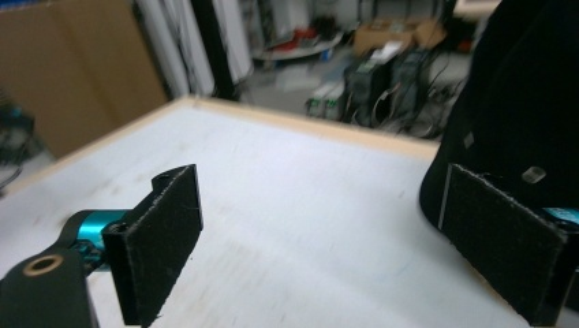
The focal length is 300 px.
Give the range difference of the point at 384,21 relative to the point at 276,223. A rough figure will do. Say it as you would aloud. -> Two hundred forty-six centimetres
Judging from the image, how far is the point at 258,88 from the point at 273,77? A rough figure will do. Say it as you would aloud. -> Twenty-four centimetres
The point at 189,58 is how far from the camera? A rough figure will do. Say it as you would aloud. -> One hundred thirty centimetres
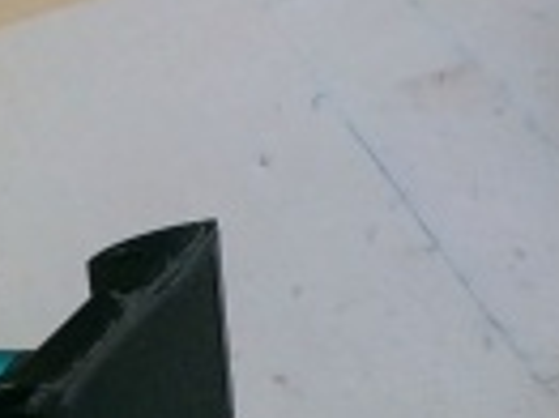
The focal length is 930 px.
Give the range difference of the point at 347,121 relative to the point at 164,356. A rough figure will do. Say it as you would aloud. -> Twenty-five centimetres
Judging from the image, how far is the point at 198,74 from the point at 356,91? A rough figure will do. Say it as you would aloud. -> Six centimetres
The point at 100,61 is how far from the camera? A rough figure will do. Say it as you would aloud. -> Thirty-nine centimetres
